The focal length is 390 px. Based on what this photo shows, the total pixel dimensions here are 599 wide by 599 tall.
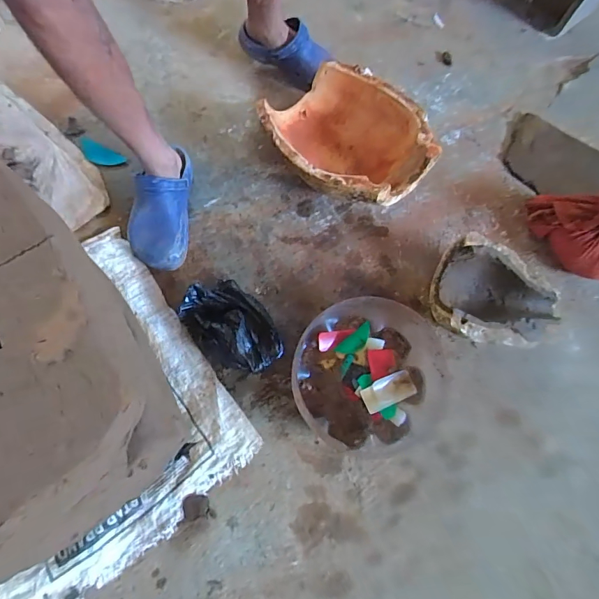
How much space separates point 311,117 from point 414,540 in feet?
2.764

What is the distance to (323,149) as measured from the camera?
0.861 m

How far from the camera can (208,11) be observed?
0.987 metres

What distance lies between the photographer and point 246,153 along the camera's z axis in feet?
2.876

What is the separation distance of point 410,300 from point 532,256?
0.320 meters

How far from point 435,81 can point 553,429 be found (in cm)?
84.4

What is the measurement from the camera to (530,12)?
110.0cm

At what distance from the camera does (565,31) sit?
1.067 metres

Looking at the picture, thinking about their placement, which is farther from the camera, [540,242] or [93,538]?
[540,242]

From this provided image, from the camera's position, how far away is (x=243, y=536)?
24.83 inches

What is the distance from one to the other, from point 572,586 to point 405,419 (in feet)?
1.099

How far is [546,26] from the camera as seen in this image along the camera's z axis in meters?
1.088

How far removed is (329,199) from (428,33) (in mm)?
604

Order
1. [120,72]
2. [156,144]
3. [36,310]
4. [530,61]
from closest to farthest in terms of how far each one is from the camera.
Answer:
[36,310] < [120,72] < [156,144] < [530,61]

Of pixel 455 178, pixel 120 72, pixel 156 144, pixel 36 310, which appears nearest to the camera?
pixel 36 310

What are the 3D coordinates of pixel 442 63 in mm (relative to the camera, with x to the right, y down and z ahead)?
(376, -619, 998)

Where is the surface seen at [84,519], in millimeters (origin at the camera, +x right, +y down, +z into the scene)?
(-240, 244, 444)

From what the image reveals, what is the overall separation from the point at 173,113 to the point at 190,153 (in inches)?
5.76

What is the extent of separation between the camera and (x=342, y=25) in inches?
42.82

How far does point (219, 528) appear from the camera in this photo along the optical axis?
0.633 m

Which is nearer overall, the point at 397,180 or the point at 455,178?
the point at 397,180

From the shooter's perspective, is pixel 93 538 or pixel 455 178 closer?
pixel 93 538

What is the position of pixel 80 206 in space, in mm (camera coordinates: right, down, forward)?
(-450, -191, 792)
